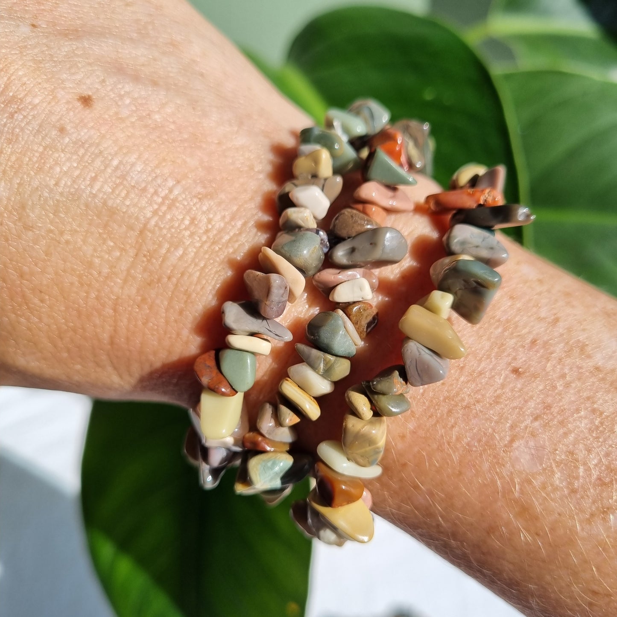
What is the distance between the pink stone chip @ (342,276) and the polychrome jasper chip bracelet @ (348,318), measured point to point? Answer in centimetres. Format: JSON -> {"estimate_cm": 0.7}
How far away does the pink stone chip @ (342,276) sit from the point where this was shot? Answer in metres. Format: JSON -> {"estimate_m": 0.126}
